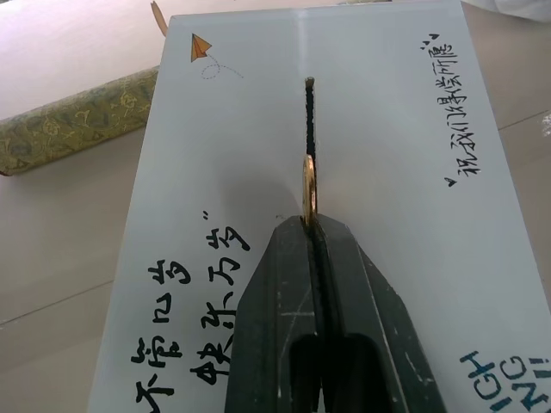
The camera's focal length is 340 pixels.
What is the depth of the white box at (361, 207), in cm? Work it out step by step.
Real span ≈ 12.0 cm
Opposite edges: (131, 207), (518, 207)
Span in the image = 518 - 131 = 387 px
Depth = focal length × real span / span in the image = 340 × 12.0 / 387 = 10.5 cm
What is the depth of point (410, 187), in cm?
10.7
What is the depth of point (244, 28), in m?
0.139
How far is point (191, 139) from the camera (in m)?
0.119
